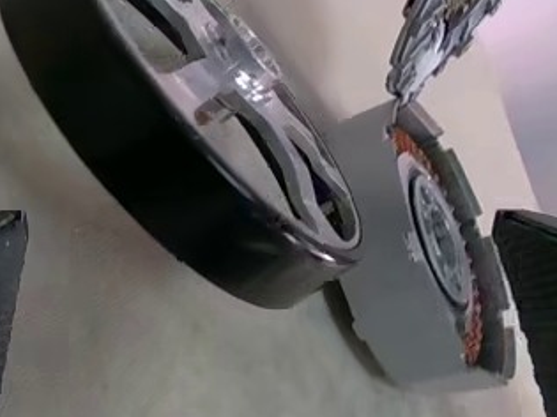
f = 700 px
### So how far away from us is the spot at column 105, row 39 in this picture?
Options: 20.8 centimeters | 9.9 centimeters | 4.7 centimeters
9.9 centimeters

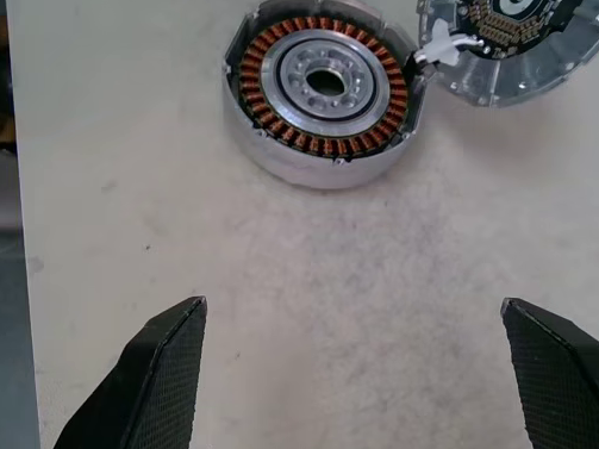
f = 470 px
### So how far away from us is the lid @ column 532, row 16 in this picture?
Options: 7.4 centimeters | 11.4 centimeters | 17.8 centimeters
17.8 centimeters

